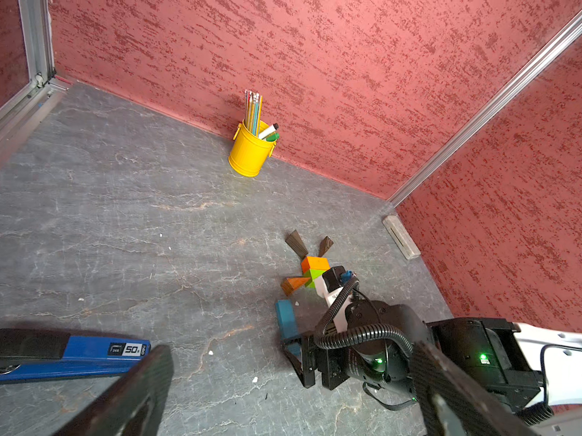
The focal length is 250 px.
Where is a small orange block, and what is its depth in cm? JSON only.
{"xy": [312, 262], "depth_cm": 56.3}
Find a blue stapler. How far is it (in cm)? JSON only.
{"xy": [16, 355], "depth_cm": 23.3}
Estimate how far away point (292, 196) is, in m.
0.731
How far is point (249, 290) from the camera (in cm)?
47.0
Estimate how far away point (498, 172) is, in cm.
80.6
